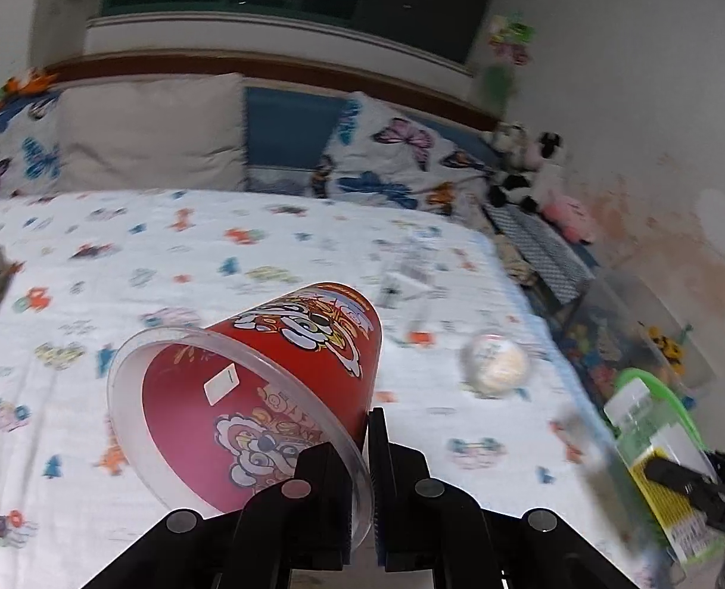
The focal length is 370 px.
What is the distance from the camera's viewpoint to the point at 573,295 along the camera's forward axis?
37.53 inches

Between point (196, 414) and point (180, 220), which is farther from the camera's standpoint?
point (180, 220)

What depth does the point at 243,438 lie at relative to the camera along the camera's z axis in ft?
0.452

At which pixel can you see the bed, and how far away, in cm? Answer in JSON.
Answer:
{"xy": [177, 255], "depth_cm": 34.5}

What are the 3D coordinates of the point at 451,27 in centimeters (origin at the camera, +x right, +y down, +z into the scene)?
(50.5, -153.0, 163.9)

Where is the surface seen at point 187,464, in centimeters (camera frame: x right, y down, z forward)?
(-7.3, 6.9, 12.8)

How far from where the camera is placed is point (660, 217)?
0.857 m

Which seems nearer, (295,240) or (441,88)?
(295,240)

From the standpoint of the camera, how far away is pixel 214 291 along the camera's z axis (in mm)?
319

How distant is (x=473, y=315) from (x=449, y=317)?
0.121ft

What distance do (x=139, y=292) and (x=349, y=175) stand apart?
2.951 feet

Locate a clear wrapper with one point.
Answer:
[410,273]

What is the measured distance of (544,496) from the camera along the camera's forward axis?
0.239 m

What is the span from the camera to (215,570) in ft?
0.181

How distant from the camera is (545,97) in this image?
1286 mm

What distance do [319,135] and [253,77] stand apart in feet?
1.384

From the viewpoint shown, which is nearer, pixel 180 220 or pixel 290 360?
pixel 290 360

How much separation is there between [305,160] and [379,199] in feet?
0.912

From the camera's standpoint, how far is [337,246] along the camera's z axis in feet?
1.423

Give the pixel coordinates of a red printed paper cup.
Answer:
(261, 392)
